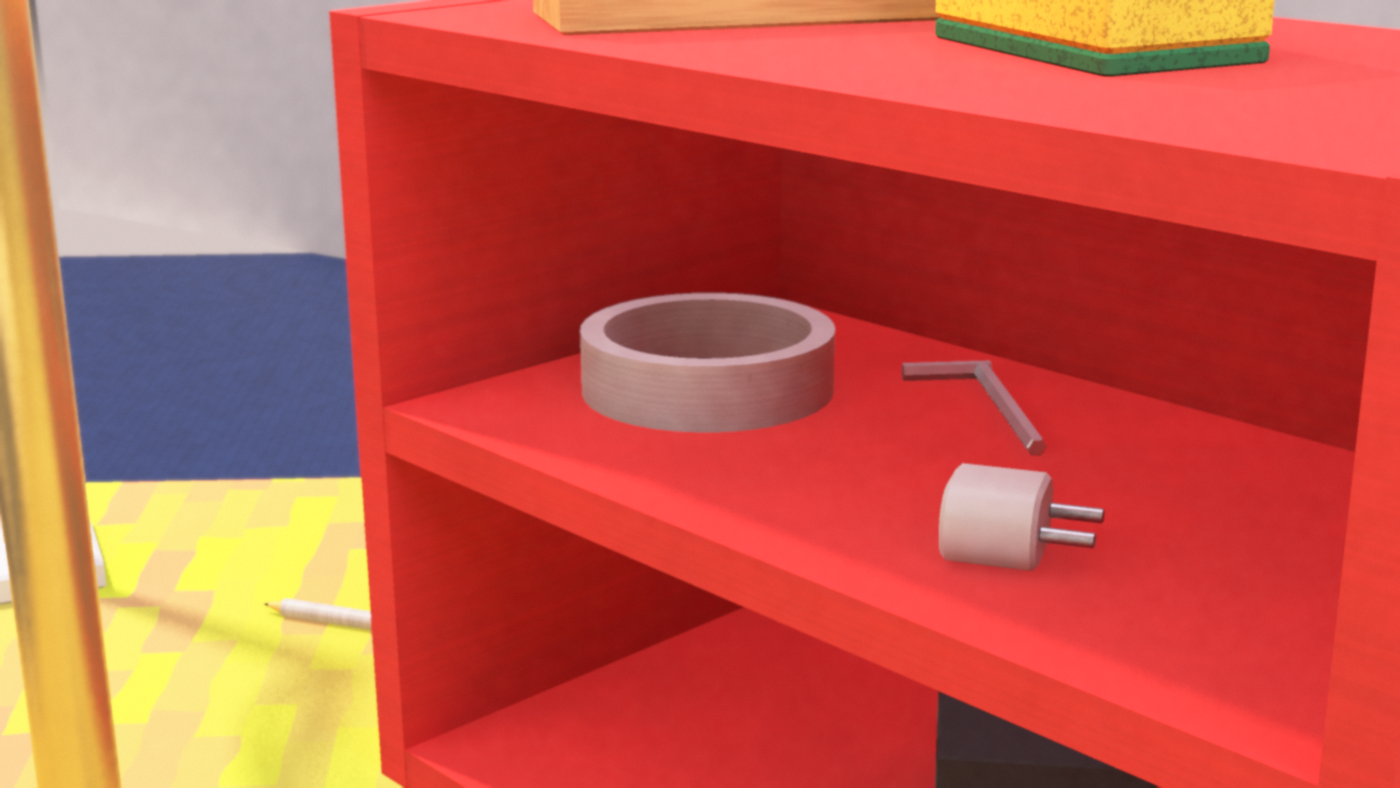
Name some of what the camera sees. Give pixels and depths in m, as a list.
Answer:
- hex key [989, 386]: 0.678 m

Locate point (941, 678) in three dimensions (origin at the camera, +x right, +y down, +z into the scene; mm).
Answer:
(64, 76, 501)

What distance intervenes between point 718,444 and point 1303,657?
220 millimetres

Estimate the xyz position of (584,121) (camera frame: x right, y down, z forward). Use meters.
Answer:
(-0.044, -0.103, 0.709)

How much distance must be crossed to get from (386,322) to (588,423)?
0.267 feet

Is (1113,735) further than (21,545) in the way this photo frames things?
No

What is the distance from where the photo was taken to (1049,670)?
47.7cm

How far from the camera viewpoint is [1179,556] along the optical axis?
544 mm

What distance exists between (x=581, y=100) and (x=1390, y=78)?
226 mm

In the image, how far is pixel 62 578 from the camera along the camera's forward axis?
0.548 m

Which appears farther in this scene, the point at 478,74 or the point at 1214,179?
the point at 478,74

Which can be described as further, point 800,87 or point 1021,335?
point 1021,335

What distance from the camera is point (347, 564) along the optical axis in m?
0.928

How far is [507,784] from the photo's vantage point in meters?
0.694

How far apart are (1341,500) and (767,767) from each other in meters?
0.237

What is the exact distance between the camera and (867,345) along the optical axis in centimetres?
74.3

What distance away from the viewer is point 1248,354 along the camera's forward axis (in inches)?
25.44

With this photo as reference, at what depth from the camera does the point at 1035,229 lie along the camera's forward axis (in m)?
0.700
